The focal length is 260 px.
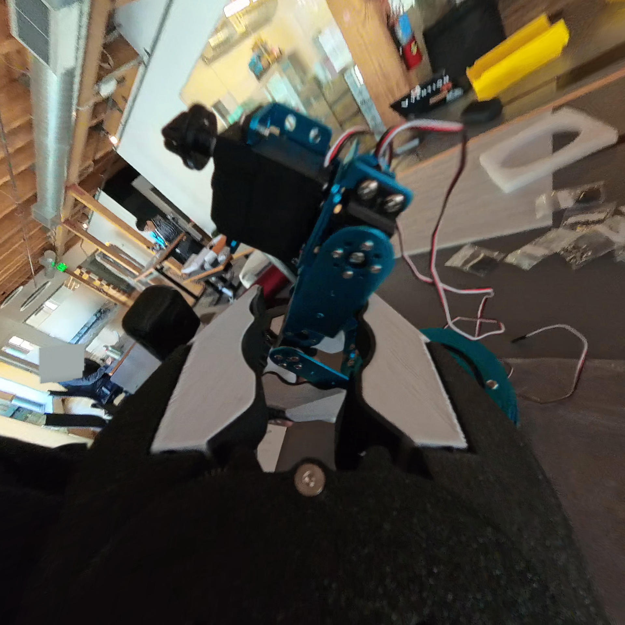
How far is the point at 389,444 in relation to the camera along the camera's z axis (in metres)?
0.07

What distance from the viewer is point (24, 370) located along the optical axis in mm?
4919

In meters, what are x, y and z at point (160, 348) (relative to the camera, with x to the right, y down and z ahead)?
(-0.112, 0.027, 0.194)

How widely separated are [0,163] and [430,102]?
5.57m

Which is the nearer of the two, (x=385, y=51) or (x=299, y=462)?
(x=299, y=462)

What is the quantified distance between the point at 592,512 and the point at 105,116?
23.662 ft

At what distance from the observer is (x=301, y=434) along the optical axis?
36.3cm

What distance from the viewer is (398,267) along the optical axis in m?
0.44

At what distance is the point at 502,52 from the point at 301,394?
1739mm

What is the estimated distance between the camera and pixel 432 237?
1.365ft

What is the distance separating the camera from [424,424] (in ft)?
0.22

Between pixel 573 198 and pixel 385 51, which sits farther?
pixel 385 51

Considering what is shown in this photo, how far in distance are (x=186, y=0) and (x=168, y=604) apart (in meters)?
5.38

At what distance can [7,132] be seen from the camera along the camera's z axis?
3.38 meters

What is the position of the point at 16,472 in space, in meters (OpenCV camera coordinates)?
(-0.266, 0.144, 0.236)

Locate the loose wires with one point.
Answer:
[434,249]

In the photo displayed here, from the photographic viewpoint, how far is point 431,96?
133.3cm

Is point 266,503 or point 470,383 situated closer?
point 266,503
